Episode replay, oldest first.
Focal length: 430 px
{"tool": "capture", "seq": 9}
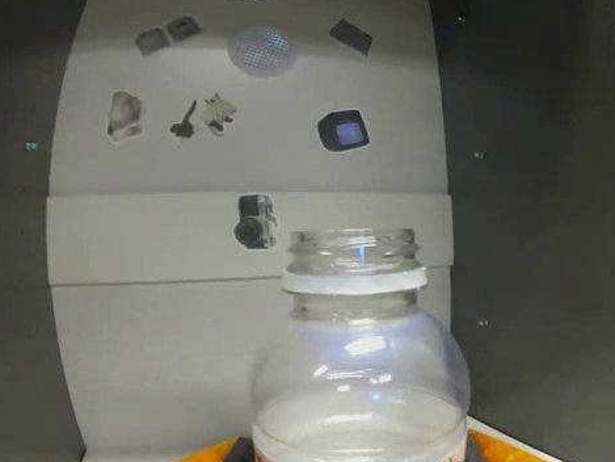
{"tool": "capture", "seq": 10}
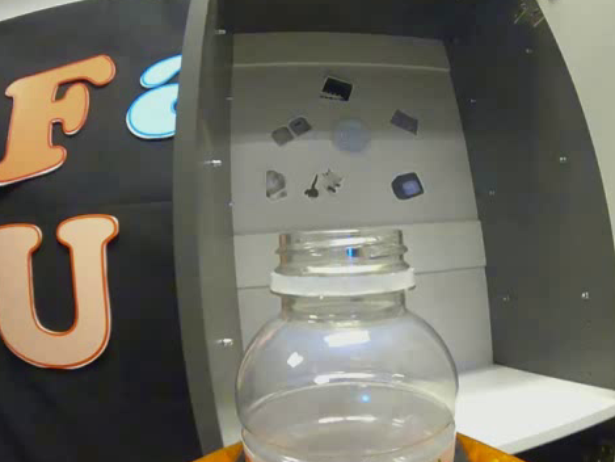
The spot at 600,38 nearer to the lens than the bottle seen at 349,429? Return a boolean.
false
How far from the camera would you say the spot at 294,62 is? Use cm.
61.7 cm
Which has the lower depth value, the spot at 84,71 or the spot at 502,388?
the spot at 502,388
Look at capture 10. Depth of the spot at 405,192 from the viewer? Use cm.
57.8 cm
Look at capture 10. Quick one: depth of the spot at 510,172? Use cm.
48.3 cm
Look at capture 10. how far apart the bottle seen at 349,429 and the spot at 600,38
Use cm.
40.1 cm
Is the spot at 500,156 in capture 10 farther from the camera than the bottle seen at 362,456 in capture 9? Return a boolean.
true
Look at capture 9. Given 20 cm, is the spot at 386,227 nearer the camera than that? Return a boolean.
false
